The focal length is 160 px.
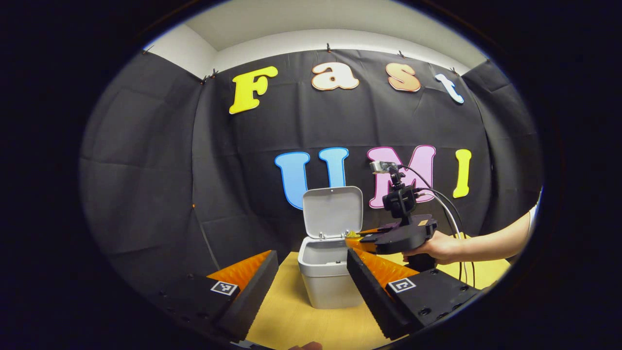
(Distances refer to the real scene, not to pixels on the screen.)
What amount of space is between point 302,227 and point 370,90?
86.0 centimetres

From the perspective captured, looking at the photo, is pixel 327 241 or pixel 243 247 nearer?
pixel 327 241

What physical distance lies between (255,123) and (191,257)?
0.879 metres

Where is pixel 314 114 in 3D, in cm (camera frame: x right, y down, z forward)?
(2.0, -33.7, 67.3)

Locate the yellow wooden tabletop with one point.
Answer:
[286,316]

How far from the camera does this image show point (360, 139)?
65.1 cm

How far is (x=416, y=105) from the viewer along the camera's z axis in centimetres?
56.8

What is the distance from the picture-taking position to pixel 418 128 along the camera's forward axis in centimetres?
58.0

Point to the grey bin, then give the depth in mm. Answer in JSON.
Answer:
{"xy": [330, 287], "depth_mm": 363}

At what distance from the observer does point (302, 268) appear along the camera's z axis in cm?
36.9

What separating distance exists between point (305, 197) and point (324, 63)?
798 millimetres

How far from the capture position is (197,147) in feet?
2.112

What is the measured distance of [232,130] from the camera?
707 millimetres

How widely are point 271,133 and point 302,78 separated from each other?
1.260ft

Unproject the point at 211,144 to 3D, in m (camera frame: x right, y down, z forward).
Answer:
(-0.532, -0.203, 0.695)

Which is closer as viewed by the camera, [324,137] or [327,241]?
[327,241]

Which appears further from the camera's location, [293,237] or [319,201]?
[293,237]

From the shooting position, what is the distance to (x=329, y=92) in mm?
655

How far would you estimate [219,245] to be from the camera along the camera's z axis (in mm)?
695
